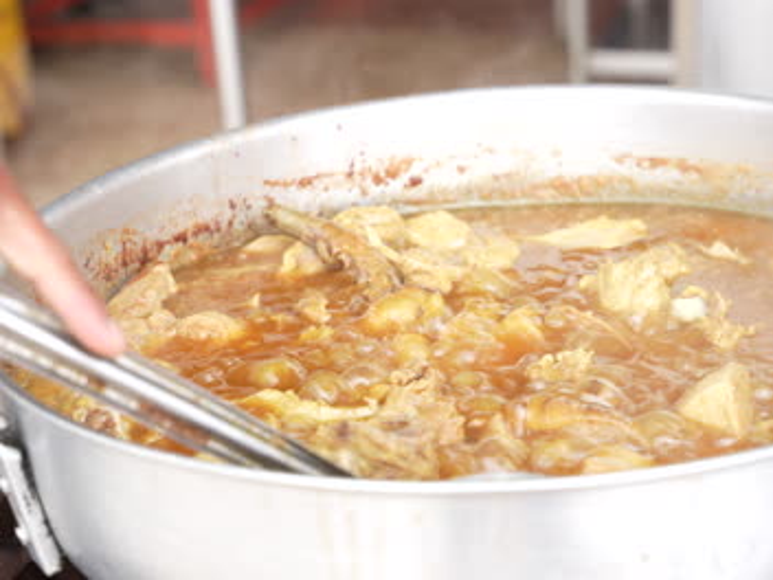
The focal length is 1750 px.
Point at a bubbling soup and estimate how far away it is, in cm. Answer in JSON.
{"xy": [543, 337], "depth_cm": 76.9}
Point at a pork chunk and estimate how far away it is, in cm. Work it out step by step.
Location: (339, 249)
Opposite edges: (271, 207), (398, 284)
Size in the image = √((398 − 271)² + (284 − 207)²) = 149 px
Physical size ≈ 7.1 cm
Distance from the camera = focal length × physical size ÷ size in the image = 1750 × 7.1 ÷ 149 = 83.4 cm
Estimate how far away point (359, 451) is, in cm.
62.7
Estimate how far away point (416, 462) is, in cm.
64.3
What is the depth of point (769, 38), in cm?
101.4
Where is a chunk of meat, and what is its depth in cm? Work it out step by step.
Location: (299, 411)
Opposite edges: (236, 403), (370, 416)
Size in the image = √((370 − 236)² + (416 − 403)²) = 135 px
Physical size ≈ 5.4 cm
Distance from the camera = focal length × physical size ÷ size in the image = 1750 × 5.4 ÷ 135 = 70.0 cm
